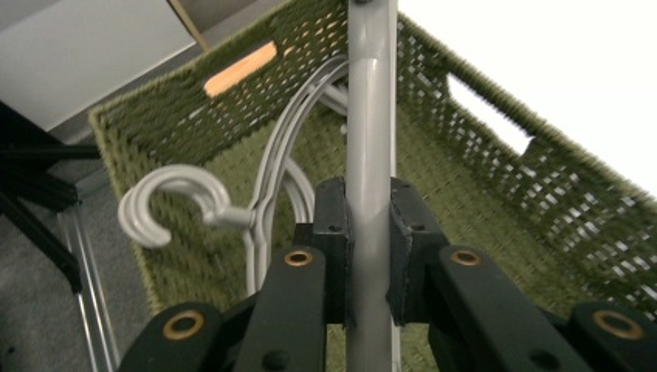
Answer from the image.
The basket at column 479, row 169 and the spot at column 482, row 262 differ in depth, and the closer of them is the spot at column 482, row 262.
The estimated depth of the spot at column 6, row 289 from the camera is 108.2 cm.
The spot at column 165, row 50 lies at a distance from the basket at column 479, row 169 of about 136.6 cm.
